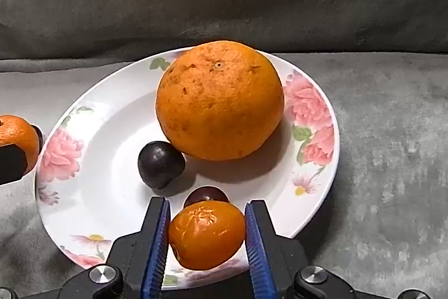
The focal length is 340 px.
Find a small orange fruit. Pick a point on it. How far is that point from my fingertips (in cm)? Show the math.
Where the fingertips would meet: at (206, 217), depth ~ 12.9 cm
Small orange fruit: at (205, 233), depth ~ 10.9 cm
Forward = object depth - fingertip depth = 10.9 - 12.9 = -2.0 cm
Right of the fingertips ~ 0.0 cm
Down from the fingertips ~ 0.0 cm
Distance = sqrt(forward**2 + right**2 + down**2) = sqrt((-2.0)**2 + 0.0**2 + 0.0**2) = 2.0 cm
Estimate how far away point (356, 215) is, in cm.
16.5
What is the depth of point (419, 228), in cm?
14.8
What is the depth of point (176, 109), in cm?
17.7
